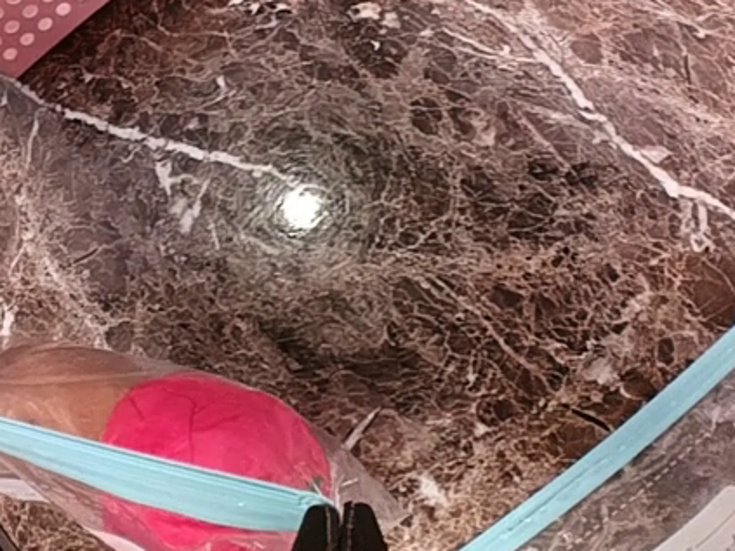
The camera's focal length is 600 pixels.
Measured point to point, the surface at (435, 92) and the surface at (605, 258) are 0.106 m apart.
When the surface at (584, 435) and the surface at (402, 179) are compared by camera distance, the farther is the surface at (402, 179).
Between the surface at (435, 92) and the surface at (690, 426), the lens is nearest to the surface at (690, 426).
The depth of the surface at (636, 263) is 0.226 m.
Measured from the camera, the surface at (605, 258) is 0.229 m away.
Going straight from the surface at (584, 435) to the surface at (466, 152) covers 0.128 m.
